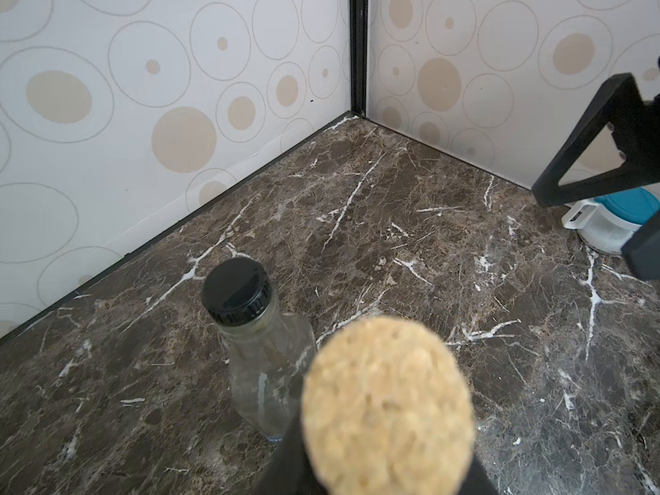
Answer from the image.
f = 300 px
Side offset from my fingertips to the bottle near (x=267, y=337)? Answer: 5.3cm left to line up with the bottle near (x=267, y=337).
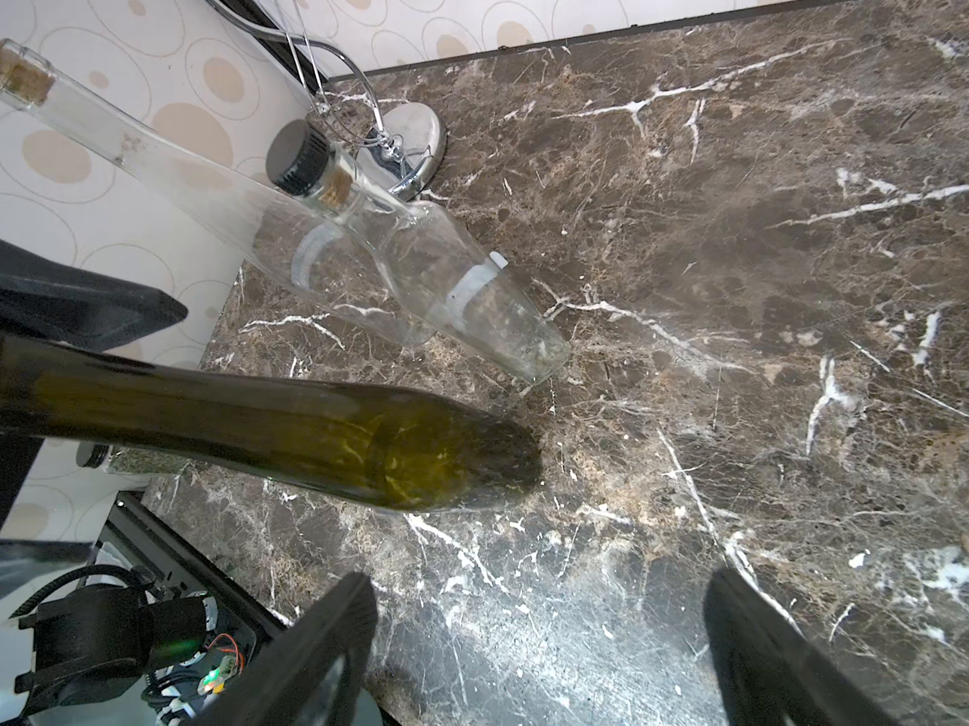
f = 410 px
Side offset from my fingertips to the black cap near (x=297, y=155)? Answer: 9.9cm left to line up with the black cap near (x=297, y=155).
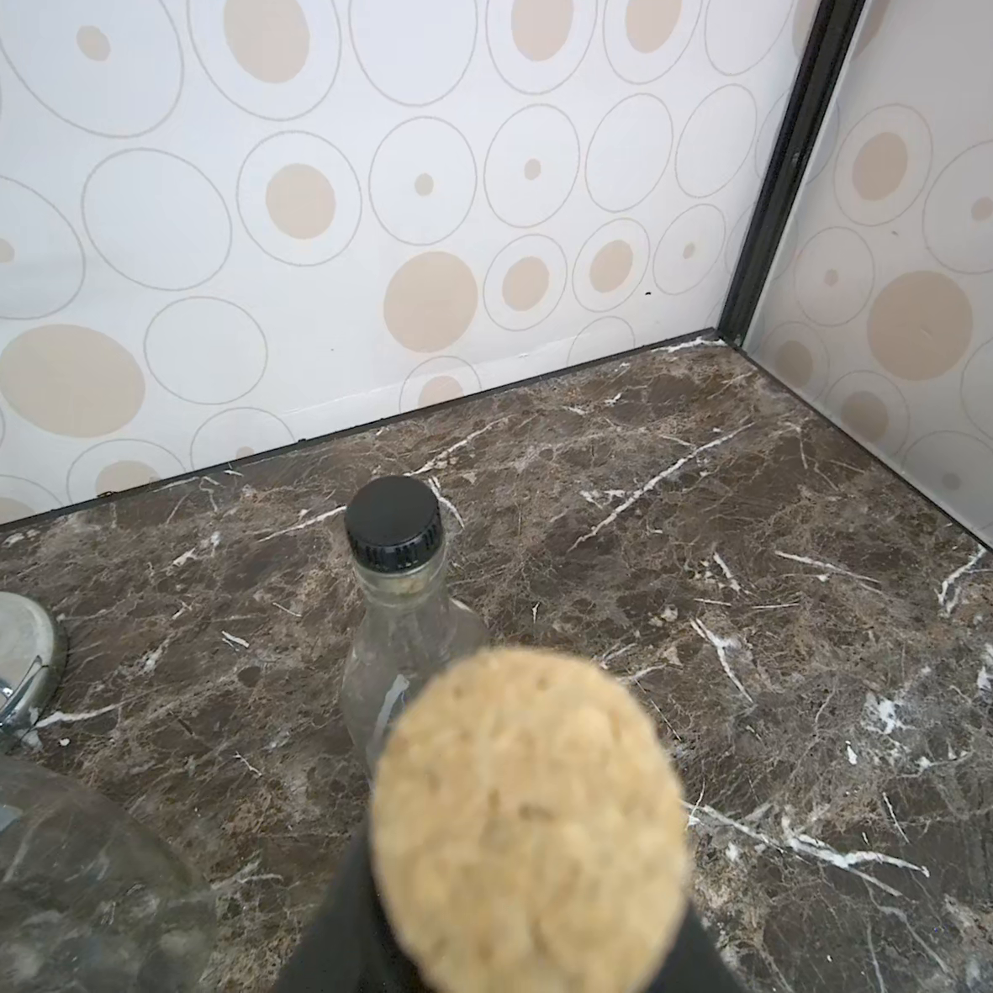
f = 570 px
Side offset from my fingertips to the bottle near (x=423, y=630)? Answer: 2.6cm left to line up with the bottle near (x=423, y=630).
